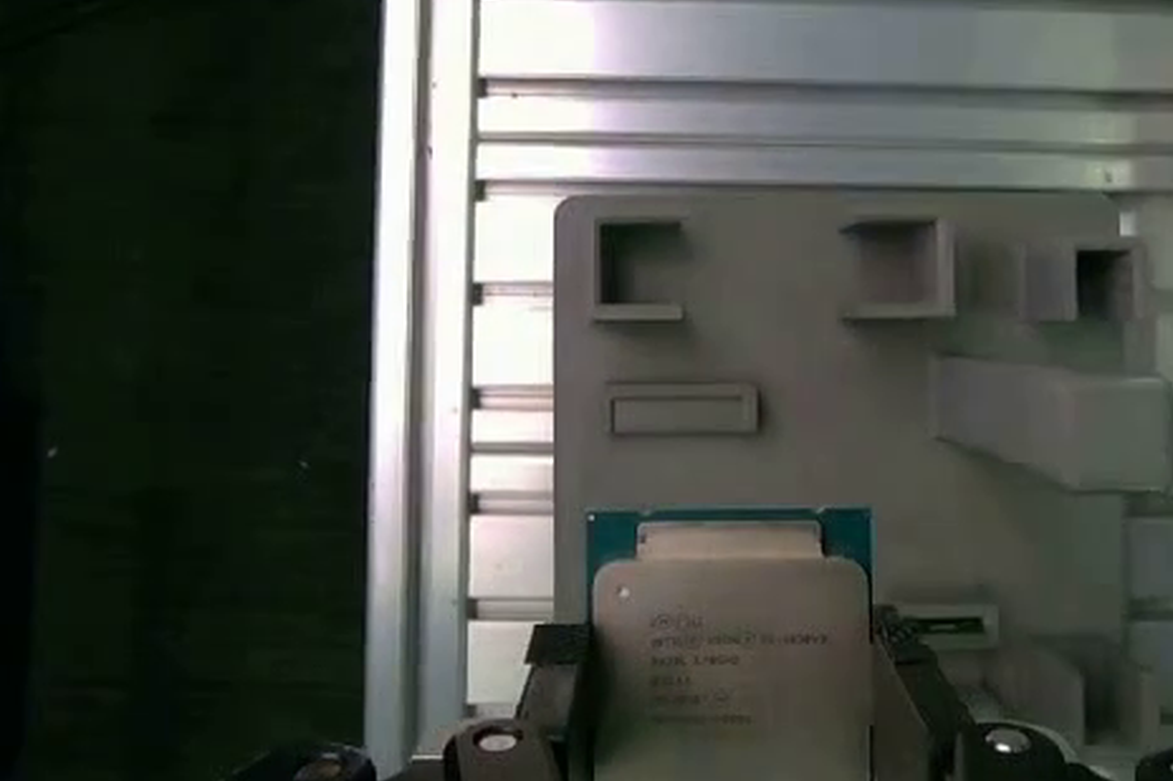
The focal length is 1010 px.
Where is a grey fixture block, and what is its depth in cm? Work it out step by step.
Pixel: (1088, 430)
Edges: (1046, 478), (1056, 367)
Apparent span = sqrt((1056 - 1046)^2 + (478 - 367)^2) = 111 px
True span ≈ 2.9 cm
Distance from the camera = focal length * true span / apparent span = 1010 * 2.9 / 111 = 26.4 cm
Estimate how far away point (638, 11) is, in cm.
39.3
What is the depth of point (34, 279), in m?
1.22
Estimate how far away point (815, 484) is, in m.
0.38
